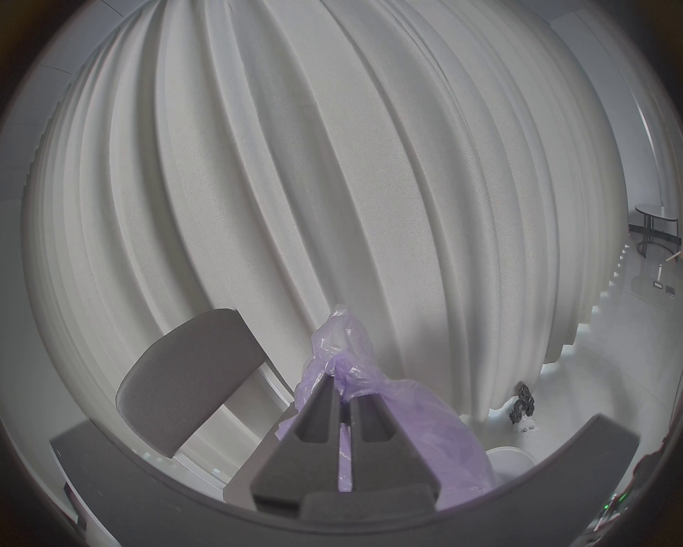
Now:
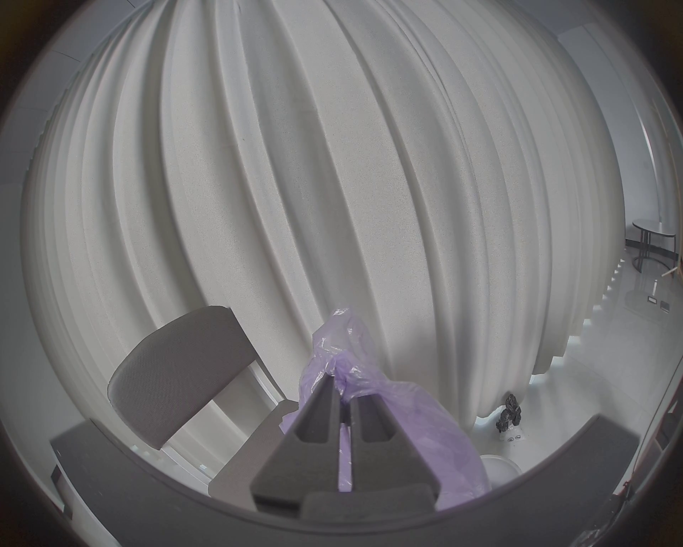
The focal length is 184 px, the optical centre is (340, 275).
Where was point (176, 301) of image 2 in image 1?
[181, 305]
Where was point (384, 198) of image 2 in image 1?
[390, 190]
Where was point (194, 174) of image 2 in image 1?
[193, 176]
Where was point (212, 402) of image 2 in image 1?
[224, 406]
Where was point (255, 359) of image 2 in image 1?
[265, 361]
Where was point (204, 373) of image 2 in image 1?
[213, 377]
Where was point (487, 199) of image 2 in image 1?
[493, 188]
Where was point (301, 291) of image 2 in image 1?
[309, 289]
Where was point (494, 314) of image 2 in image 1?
[505, 305]
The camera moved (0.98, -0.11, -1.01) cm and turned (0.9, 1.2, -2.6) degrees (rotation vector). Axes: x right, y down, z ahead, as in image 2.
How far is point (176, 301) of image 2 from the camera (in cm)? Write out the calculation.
Match in image 1: (181, 305)
Lens distortion: too large to triangulate
Depth by eye ≈ 37.7 cm
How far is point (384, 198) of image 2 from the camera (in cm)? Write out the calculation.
Match in image 1: (390, 190)
Lens distortion: small
Corrected for the turn = (390, 190) rotated by (-0.9, -1.2, 2.6) degrees = (389, 196)
Shift in x = 389 - 384 = 5 px, too small to triangulate
Depth by eye ≈ 34.6 cm
